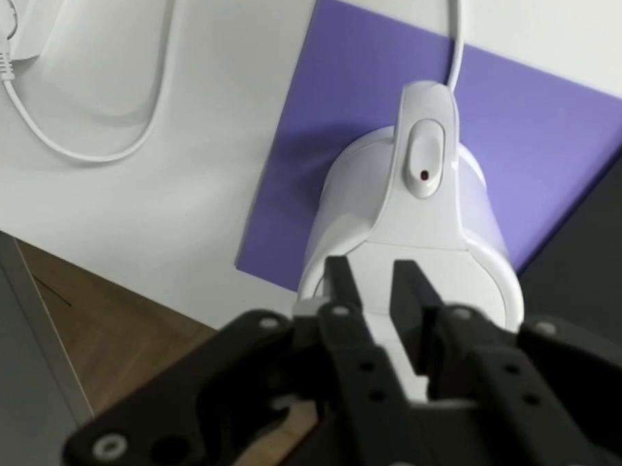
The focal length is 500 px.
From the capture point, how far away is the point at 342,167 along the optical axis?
1.270 ft

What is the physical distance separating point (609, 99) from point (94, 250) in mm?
474

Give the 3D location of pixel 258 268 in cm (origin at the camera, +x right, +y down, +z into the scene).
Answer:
(-5.2, 3.5, 48.9)

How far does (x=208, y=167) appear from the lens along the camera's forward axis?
0.451 m

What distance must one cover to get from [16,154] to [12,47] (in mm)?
125

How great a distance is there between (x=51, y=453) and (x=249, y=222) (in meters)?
1.450

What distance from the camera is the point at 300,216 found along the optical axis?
0.457 meters

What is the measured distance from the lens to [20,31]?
1.262ft

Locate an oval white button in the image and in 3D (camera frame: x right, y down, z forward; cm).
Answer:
[425, 152], at (5.7, -4.1, 25.6)

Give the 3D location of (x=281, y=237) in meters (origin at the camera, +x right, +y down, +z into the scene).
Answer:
(-0.028, 0.004, 0.470)

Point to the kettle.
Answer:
[430, 282]

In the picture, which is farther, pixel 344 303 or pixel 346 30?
pixel 346 30

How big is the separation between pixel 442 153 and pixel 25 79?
0.387 meters

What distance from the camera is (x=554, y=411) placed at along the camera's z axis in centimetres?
8.8

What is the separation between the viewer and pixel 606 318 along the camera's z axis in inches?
17.61

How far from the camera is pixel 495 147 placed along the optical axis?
40.5cm

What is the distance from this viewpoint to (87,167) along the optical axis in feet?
1.548

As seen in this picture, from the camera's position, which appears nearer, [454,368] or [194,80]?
[454,368]

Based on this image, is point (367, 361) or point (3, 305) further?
point (3, 305)
